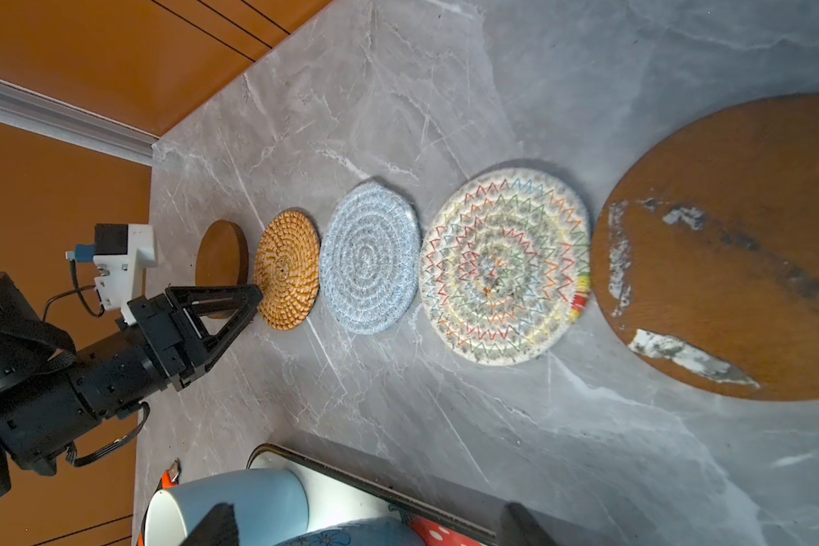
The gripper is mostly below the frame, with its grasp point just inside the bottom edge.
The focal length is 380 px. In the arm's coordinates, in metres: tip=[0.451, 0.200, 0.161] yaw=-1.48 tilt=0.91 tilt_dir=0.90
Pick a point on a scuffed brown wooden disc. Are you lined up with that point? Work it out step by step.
Scuffed brown wooden disc: at (758, 254)
Going straight down, the gripper lands at: (556, 430)
Offset right in the picture ≈ 0.080 m
Offset up in the picture ≈ 0.074 m
Picture right, in the arm's axes = (cos(yaw), sin(yaw)) = (cos(-1.48), sin(-1.48)) = (0.091, -0.996)
Picture up, in the arm's axes = (-sin(yaw), cos(yaw)) = (0.996, 0.091)
Move = offset right · picture right + offset up · picture up = 0.080 · (0.091, -0.996) + 0.074 · (0.996, 0.091) = (0.081, -0.073) m
Goal = tip + move = (0.451, 0.200) + (0.081, -0.073) = (0.532, 0.127) m
Distance to move = √(0.081² + (-0.073)²) = 0.109 m
Lined up (within 0.02 m)? 0.109 ≥ 0.02, so no
